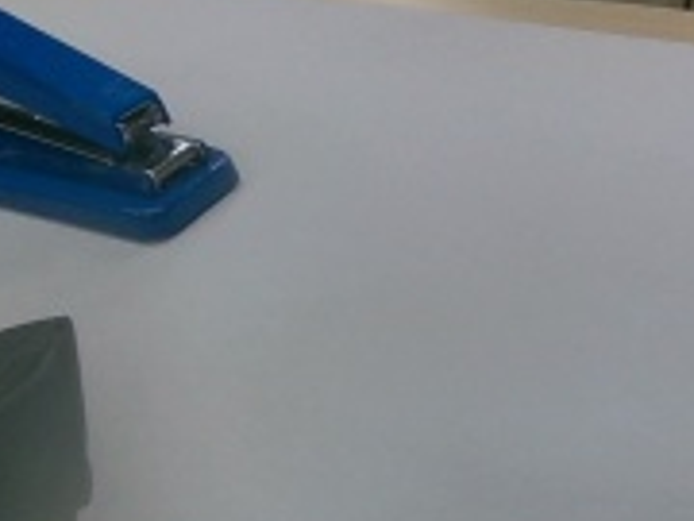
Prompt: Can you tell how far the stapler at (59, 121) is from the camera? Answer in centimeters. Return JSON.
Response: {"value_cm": 29}

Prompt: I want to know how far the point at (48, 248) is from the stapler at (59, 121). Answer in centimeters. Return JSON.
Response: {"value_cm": 4}

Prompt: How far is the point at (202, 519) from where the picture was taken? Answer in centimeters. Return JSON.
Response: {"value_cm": 19}

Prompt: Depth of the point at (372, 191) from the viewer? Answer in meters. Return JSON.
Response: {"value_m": 0.30}

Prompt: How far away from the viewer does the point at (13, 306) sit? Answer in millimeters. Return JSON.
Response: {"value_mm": 258}

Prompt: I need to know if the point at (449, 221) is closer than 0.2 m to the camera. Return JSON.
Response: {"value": false}

